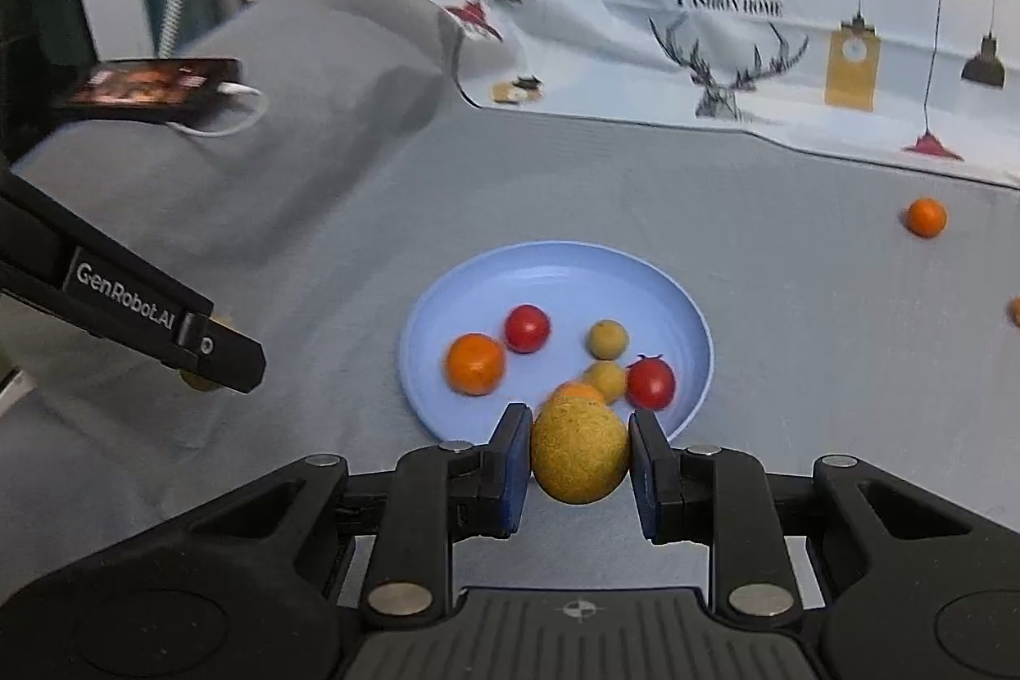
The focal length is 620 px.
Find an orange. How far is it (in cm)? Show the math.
Position in the image: (475, 358)
Opposite edges: (475, 333), (475, 395)
Size in pixels = 395 - 333 = 62 px
Actual size ≈ 3.8 cm
Distance from the camera = focal length · actual size / size in pixels = 620 · 3.8 / 62 = 38.0 cm
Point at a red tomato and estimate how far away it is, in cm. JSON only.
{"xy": [526, 324], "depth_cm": 38.9}
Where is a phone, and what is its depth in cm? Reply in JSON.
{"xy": [179, 88], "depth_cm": 35.4}
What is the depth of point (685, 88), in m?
0.69
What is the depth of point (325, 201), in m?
0.48
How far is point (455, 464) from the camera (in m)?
0.10
